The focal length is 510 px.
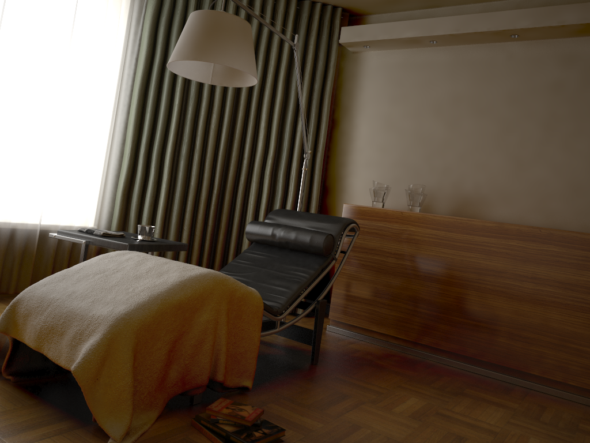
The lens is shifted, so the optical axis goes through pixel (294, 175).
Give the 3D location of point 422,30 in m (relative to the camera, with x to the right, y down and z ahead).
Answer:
(0.92, -1.05, 3.68)

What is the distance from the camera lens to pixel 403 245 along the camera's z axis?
131 inches

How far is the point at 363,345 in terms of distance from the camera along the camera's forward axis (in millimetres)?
3292

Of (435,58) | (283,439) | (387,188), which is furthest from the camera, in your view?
(435,58)

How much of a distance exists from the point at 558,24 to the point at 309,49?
5.80ft

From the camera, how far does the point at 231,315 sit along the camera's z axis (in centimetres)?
213

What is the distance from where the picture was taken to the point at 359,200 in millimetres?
4033

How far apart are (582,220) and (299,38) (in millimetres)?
2392

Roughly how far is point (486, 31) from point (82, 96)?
2792mm

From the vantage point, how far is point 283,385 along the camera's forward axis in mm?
2344

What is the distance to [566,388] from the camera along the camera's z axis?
274 cm

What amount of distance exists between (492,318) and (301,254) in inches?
46.6

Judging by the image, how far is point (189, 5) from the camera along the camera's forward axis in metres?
3.87

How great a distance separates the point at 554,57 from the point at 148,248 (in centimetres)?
284

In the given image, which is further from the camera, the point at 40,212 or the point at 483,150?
the point at 483,150

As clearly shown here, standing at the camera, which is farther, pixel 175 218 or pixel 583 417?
pixel 175 218

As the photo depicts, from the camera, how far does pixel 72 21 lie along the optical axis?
340cm

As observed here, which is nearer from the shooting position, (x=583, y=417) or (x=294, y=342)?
(x=583, y=417)

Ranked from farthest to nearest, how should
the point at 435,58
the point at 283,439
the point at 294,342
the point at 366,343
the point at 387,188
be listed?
the point at 435,58 > the point at 387,188 > the point at 366,343 > the point at 294,342 > the point at 283,439

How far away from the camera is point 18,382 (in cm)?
197

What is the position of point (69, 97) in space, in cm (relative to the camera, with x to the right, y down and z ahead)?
(-153, -53, 345)

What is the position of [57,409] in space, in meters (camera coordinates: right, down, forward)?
(-0.83, 0.82, 1.78)

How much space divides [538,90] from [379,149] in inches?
46.9
